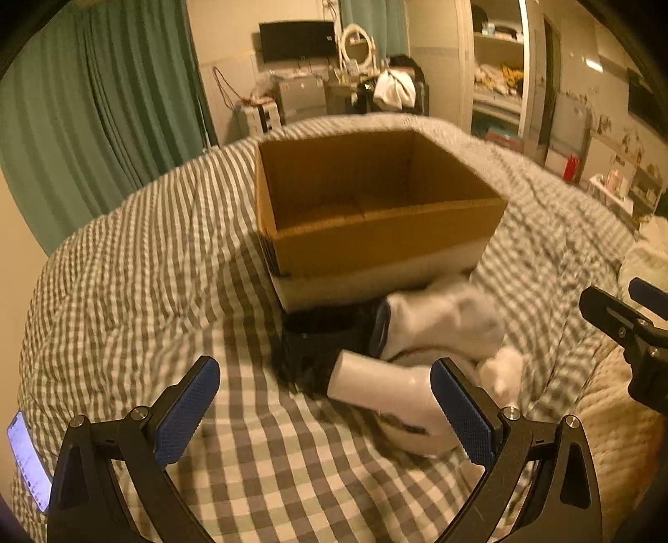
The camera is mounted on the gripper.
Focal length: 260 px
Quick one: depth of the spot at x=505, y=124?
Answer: approximately 65.7 inches
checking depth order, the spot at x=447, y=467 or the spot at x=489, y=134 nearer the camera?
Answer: the spot at x=447, y=467
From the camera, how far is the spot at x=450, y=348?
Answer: approximately 7.4 inches
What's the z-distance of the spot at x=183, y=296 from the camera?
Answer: approximately 11.8 inches
